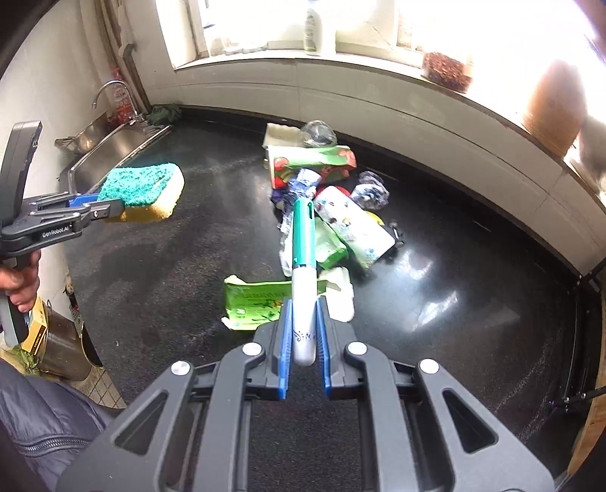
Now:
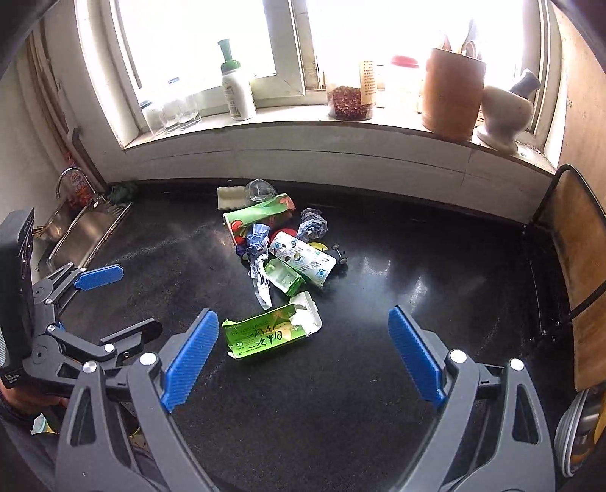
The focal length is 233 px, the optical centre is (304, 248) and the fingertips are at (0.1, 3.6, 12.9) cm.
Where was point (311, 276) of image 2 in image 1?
[357, 251]
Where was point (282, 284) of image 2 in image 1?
[317, 251]
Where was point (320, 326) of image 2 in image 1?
[350, 318]
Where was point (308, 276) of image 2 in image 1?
[354, 251]
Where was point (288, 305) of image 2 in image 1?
[319, 280]
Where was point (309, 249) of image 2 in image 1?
[362, 218]
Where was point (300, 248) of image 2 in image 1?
[352, 213]
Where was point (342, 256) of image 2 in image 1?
[399, 239]
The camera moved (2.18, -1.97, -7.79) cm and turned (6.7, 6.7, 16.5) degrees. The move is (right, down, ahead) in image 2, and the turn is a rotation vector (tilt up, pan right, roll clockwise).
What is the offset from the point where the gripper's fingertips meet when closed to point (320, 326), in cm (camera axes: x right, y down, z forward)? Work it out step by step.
Same point in image 1: (350, 318)
Lens distortion: too large to triangulate
Depth ≈ 30.3 cm
Right of the camera ≈ 2.1 cm
Down from the camera ≈ 10.7 cm
Offset = (right, down, depth) − fingertips = (2.1, 10.7, 30.3) − (0.1, 3.6, 12.9) = (2.0, 7.1, 17.4) cm
Between the fingers? no
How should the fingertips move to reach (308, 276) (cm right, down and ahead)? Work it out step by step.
Same point in image 1: (354, 251)
Lens distortion: small
Without the rotation = (354, 251) rotated by (-6.7, -6.7, -16.5) degrees = (329, 267)
Disparity in x = 329 − 308 = 21 px
Pixels from centre = 329 − 304 = 25 px
Depth = (focal length × move right − pixels from centre × move ahead) / disparity = (233 × 2.18 − 25 × (-7.79)) / 21 = (507.94 − (-194.75)) / 21 = 702.69 / 21 = 33.5 cm
Right of the camera ≈ 0.6 cm
Down from the camera ≈ 4.2 cm
Offset = (right, down, depth) − fingertips = (0.6, 4.2, 33.5) − (0.1, 3.6, 12.9) = (0.5, 0.6, 20.6) cm
Between the fingers? no
